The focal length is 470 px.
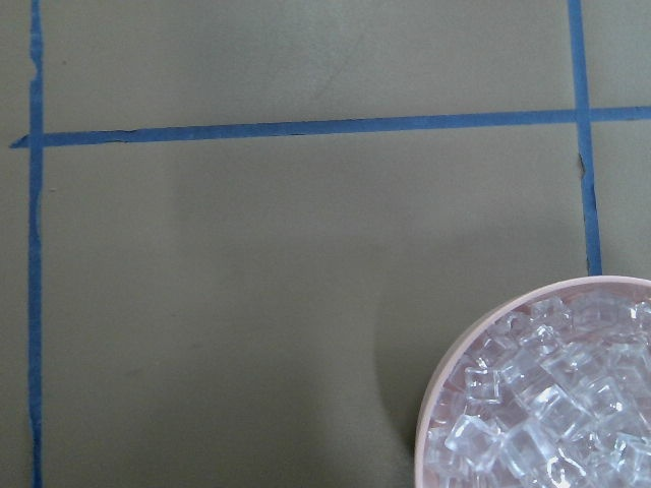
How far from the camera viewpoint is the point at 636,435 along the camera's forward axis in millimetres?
266

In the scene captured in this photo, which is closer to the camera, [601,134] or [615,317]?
[615,317]

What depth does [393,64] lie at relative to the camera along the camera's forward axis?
35.1 centimetres

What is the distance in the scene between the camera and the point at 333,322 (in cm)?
34.0

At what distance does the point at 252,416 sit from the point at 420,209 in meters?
0.19

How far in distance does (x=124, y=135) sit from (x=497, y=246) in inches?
11.26

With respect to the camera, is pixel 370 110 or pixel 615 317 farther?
pixel 370 110

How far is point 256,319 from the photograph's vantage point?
34.0cm

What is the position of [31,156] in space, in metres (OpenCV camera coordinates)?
(-0.217, -0.063, 0.344)

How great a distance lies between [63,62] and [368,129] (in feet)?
0.76

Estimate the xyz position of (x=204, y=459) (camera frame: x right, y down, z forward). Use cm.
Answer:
(-8.6, 15.4, 33.4)

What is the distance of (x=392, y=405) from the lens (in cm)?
33.7

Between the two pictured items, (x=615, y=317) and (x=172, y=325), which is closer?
(x=615, y=317)

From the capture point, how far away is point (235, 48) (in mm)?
351

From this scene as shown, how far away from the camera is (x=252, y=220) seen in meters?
0.34

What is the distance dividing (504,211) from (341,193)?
12.0cm

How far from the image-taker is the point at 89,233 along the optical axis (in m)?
0.34

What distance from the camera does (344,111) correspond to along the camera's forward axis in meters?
0.35

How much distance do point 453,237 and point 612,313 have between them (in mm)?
112

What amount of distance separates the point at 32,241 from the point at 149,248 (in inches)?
3.35

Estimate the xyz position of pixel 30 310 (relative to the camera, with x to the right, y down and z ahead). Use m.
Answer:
(-0.214, 0.049, 0.338)
